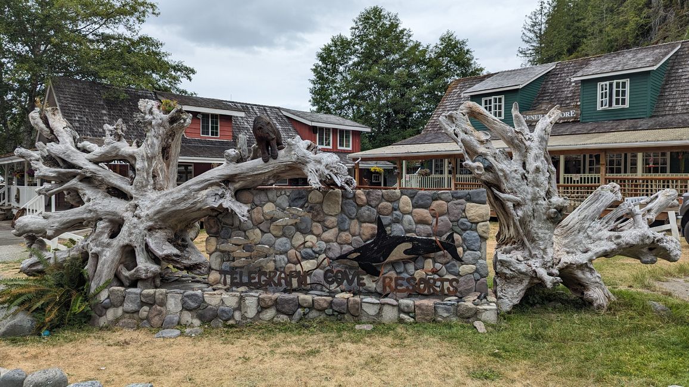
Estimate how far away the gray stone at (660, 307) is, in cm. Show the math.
Endpoints: (648, 303), (670, 310)
True size ~ 30.1 cm
Apparent size = sqrt((670 - 648)**2 + (310 - 303)**2) = 23 px
Focal length ~ 470 px
Depth = focal length * true size / apparent size = 470 * 30.1 / 23 = 615.1 cm
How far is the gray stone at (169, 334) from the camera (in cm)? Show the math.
Endpoints: (155, 333), (181, 333)
True size ~ 30.8 cm
Apparent size = 181 - 155 = 26 px
Depth = focal length * true size / apparent size = 470 * 30.8 / 26 = 556.8 cm
